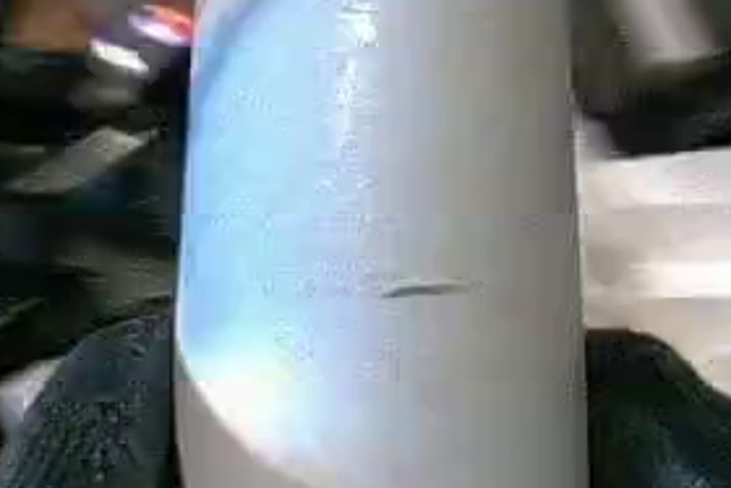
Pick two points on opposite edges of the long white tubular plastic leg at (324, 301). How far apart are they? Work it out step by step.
True span ≈ 3.6 cm
Opposite edges: (179, 308), (578, 290)
Span in pixels = √((578 - 179)² + (308 - 290)²) = 399 px
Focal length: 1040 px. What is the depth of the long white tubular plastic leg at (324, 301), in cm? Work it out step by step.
Distance from the camera = focal length · true span / span in pixels = 1040 · 3.6 / 399 = 9.4 cm
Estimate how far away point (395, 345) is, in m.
0.083
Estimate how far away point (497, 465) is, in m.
0.083
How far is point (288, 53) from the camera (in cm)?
9.3
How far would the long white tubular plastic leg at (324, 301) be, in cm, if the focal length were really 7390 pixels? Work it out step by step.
Distance from the camera = focal length · true span / span in pixels = 7390 · 3.6 / 399 = 66.7 cm
